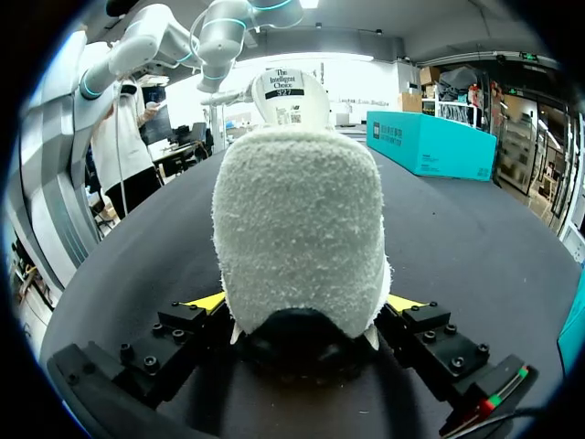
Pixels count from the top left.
What's the straight distance from the spot at (257,230) over to the spot at (235,88)?
Options: 389.4 cm | 52.3 cm | 102.1 cm | 199.5 cm
Answer: 199.5 cm
The spot at (257,230) or the spot at (427,208): which one is farther away from the camera?
Options: the spot at (427,208) | the spot at (257,230)
Answer: the spot at (427,208)
Give me the depth of the spot at (235,88).
Options: 140.8 cm | 397.9 cm | 83.7 cm | 236.7 cm
Answer: 140.8 cm
Tell me the depth offset from the spot at (201,188) to the spot at (407,97).
Options: 607.8 cm | 308.1 cm | 79.2 cm | 156.2 cm
Answer: 156.2 cm
Tell me how far into the scene the spot at (422,166) sits, measured from the camera.
Options: 35.1 cm | 75.0 cm | 51.3 cm | 109.7 cm
Answer: 35.1 cm
Need depth of the spot at (205,151) from the camera.
Options: 284.6 cm | 200.8 cm
Answer: 200.8 cm
Judging from the image, how far is the spot at (427,208) from the spot at (422,166)?
Options: 16.9 cm | 30.4 cm
Answer: 16.9 cm
How far is it from the spot at (205,151) over to the spot at (201,188)?
Options: 340.7 cm | 209.5 cm
Answer: 209.5 cm
